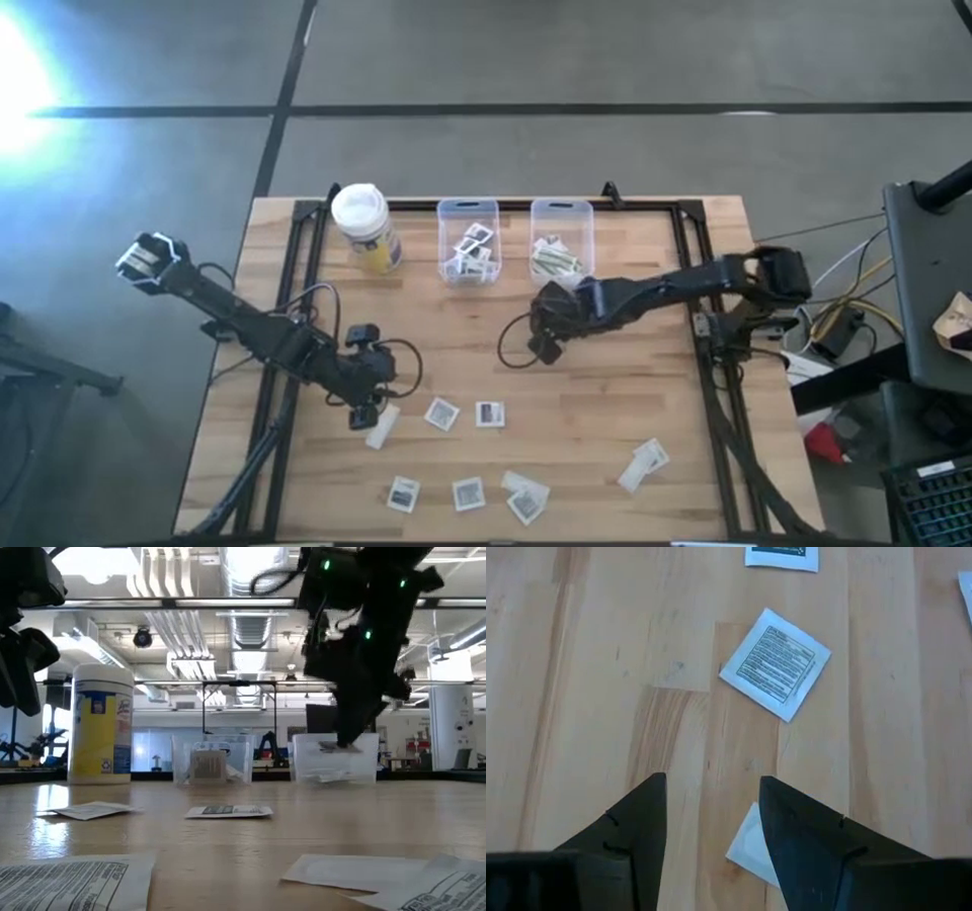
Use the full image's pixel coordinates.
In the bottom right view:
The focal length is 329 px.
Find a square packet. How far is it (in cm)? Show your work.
Position in the image: (774, 662)
Opposite edges: (742, 642), (811, 688)
Apparent size = √((811 - 742)² + (688 - 642)²) = 83 px
Real size ≈ 5.2 cm
Depth = focal length × real size / apparent size = 329 × 5.2 / 83 = 20.6 cm
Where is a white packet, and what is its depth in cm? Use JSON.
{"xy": [750, 844], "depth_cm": 18.3}
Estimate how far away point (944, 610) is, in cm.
21.6
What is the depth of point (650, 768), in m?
0.190
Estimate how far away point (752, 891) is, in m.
0.178
